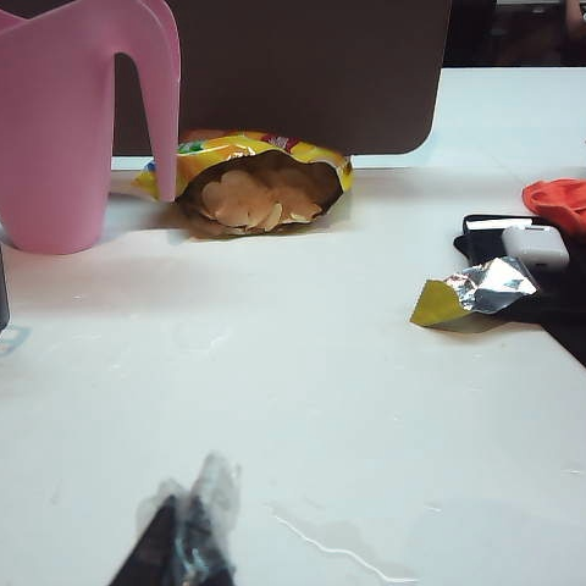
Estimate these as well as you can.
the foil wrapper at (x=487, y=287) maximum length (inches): 3.5
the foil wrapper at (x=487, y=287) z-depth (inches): 15.6
